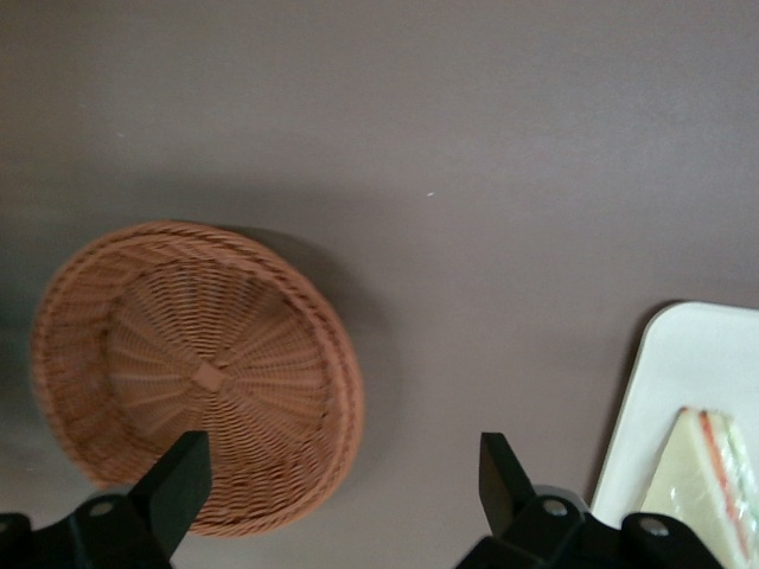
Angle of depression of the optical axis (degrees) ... 74
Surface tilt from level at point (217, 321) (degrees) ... 2
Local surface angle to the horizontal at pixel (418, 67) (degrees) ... 0
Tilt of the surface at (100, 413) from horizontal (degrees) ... 55
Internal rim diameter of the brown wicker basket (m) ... 0.271
